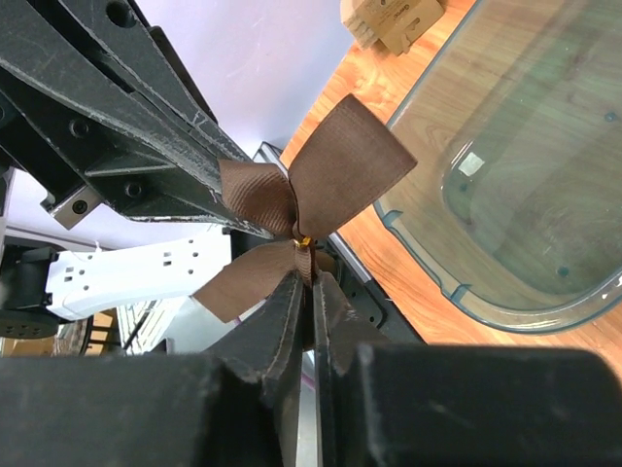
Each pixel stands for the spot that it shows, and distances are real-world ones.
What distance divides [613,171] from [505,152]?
0.094 meters

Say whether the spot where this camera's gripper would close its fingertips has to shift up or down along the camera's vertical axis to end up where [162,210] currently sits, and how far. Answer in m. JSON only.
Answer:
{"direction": "up", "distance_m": 0.026}

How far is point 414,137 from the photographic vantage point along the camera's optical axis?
18.71 inches

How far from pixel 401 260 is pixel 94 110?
0.386 meters

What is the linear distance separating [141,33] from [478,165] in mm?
369

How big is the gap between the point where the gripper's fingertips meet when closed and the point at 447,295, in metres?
0.208

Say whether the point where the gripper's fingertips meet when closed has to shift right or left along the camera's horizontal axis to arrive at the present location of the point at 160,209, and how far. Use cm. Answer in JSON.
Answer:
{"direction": "left", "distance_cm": 5.1}

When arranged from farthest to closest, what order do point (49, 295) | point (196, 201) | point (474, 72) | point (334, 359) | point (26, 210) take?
point (26, 210) > point (474, 72) > point (49, 295) > point (196, 201) > point (334, 359)

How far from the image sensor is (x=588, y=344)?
318mm

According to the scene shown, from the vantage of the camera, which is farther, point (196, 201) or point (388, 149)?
point (196, 201)

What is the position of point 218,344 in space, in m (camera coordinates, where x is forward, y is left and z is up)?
(0.085, 0.019, -0.023)

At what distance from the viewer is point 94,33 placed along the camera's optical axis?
12.3cm

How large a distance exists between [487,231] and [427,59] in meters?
0.240

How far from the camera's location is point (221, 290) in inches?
6.02

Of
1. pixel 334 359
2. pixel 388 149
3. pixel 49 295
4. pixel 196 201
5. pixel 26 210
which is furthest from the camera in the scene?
pixel 26 210

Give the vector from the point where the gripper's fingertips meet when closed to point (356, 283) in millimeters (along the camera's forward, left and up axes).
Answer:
(339, -60, -41)

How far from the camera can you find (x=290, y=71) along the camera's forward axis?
669 mm

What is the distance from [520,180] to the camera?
38.8 cm

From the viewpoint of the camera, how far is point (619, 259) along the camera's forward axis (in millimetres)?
316

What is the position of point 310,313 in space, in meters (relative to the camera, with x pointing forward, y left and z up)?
(0.123, 0.000, -0.024)

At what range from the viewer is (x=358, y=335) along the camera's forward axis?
0.287ft

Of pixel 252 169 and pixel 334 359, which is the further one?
pixel 252 169

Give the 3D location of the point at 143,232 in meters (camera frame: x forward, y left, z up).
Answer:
(0.724, 0.293, 0.003)

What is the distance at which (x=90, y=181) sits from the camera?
154 mm

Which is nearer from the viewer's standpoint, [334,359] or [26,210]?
[334,359]

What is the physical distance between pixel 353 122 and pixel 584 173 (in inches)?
12.69

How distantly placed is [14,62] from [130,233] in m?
0.645
